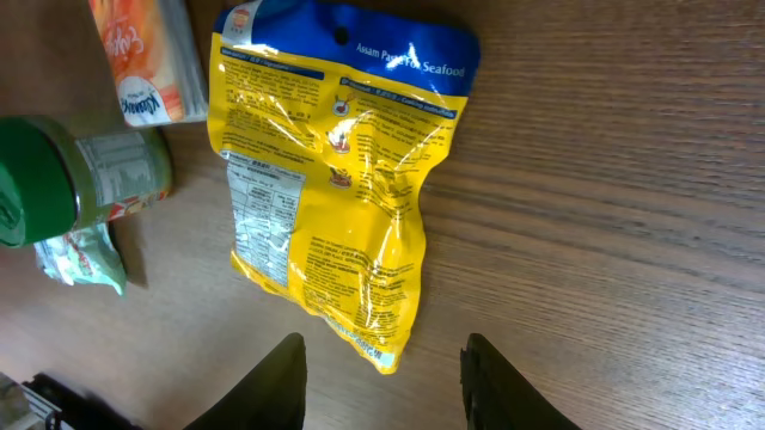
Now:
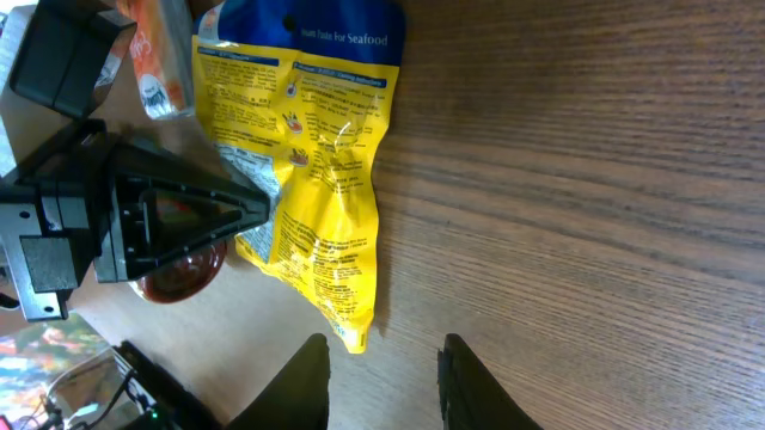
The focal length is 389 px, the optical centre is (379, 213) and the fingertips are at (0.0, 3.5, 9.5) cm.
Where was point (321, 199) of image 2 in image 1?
[375, 224]
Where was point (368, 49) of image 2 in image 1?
[443, 79]
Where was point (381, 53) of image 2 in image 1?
[456, 84]
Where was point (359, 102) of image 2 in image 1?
[427, 132]
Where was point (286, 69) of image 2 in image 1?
[332, 84]
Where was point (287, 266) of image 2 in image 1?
[318, 293]
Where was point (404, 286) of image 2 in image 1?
[445, 307]
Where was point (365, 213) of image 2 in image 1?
[415, 238]
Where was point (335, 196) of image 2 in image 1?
[393, 223]
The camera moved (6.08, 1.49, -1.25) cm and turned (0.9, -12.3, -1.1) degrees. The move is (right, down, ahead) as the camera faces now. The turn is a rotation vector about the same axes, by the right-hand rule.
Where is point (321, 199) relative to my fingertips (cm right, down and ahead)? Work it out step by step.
In image 1: (375, 224)
Lens distortion: small
Without the rotation = (375, 224) rotated by (-0.9, 12.3, 1.1) degrees = (459, 231)
Disparity in x = 459 − 321 = 138 px
Pixels from centre = 459 − 379 = 80 px
Depth = (focal length × move right − pixels from centre × move ahead) / disparity = (389 × 6.08 − 80 × (-1.25)) / 138 = (2365.12 − (-100)) / 138 = 2465.12 / 138 = 17.9 cm
Right of the camera = (x − centre x) × depth / focal length = (321 − 379) × 17.9 / 389 = -2.7 cm
Down from the camera = (y − centre y) × depth / focal length = (199 − 213) × 17.9 / 389 = -0.6 cm
From the fingertips = (right, down, depth) − fingertips = (-2.7, -0.6, 17.9) − (0.0, 3.5, 9.5) = (-2.7, -4.1, 8.4) cm
If I closed now, would that point be between the fingertips? no
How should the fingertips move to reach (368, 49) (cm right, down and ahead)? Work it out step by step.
In image 1: (443, 79)
Lens distortion: small
Without the rotation = (443, 79) rotated by (-0.9, 12.3, 1.1) degrees = (535, 80)
Disparity in x = 535 − 368 = 167 px
Pixels from centre = 535 − 379 = 156 px
Depth = (focal length × move right − pixels from centre × move ahead) / disparity = (389 × 6.08 − 156 × (-1.25)) / 167 = (2365.12 − (-195)) / 167 = 2560.12 / 167 = 15.3 cm
Right of the camera = (x − centre x) × depth / focal length = (368 − 379) × 15.3 / 389 = -0.4 cm
Down from the camera = (y − centre y) × depth / focal length = (49 − 213) × 15.3 / 389 = -6.5 cm
From the fingertips = (right, down, depth) − fingertips = (-0.4, -6.5, 15.3) − (0.0, 3.5, 9.5) = (-0.4, -10.0, 5.8) cm
If I closed now, would that point be between the fingertips? no
